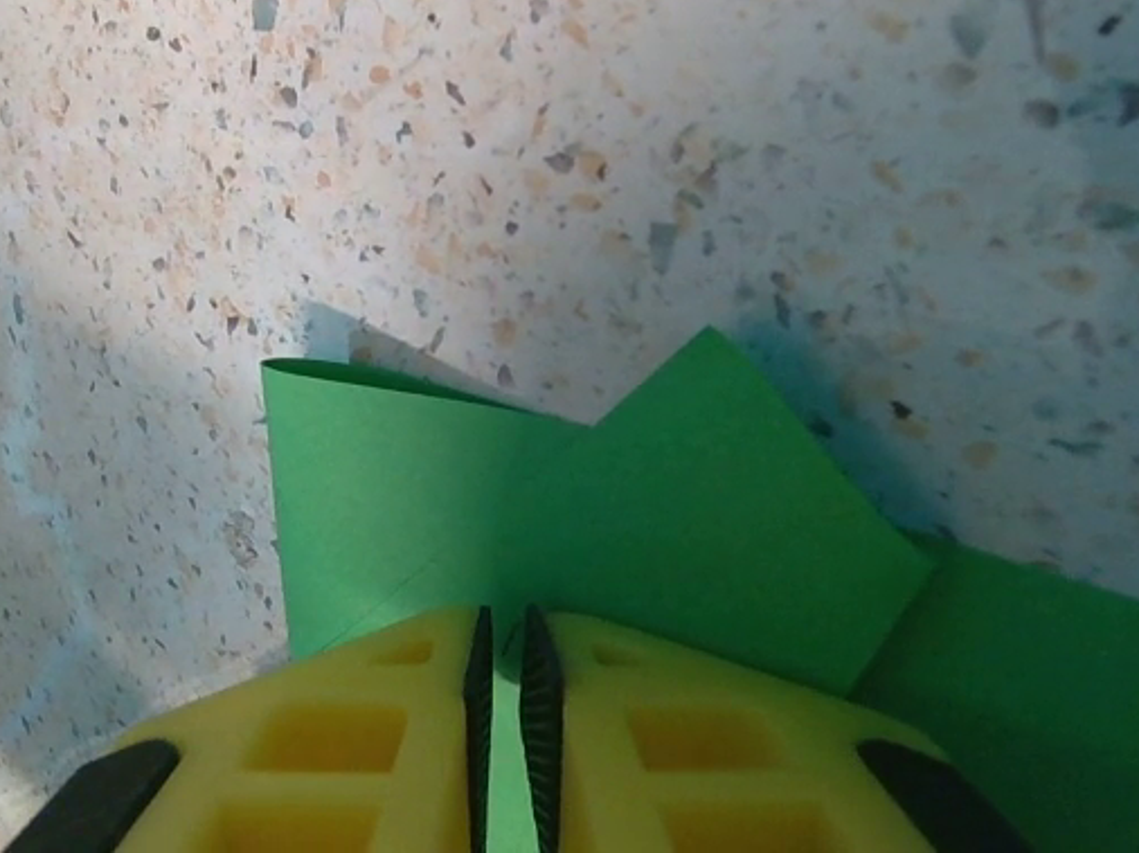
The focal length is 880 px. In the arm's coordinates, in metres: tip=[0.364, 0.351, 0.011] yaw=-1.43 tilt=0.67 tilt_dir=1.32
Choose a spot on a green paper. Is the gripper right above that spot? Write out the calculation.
Green paper: pixel (694, 521)
Where the gripper would land: (516, 647)
Error right in the image: about 0.020 m
Error up in the image: about 0.020 m
Image right, in the arm's axes = (cos(yaw), sin(yaw)) = (cos(-1.43), sin(-1.43)) = (0.140, -0.990)
Image up, in the arm's axes = (-sin(yaw), cos(yaw)) = (0.990, 0.140)
Move = error right * image right + error up * image up = 0.020 * (0.140, -0.990) + 0.020 * (0.990, 0.140) = (0.023, -0.017) m
Goal = tip + move = (0.364, 0.351) + (0.023, -0.017) = (0.387, 0.334) m
Length of the move = sqrt(0.023^2 + (-0.017)^2) = 0.029 m
Lined up (within 0.02 m)? 0.029 >= 0.02, so no
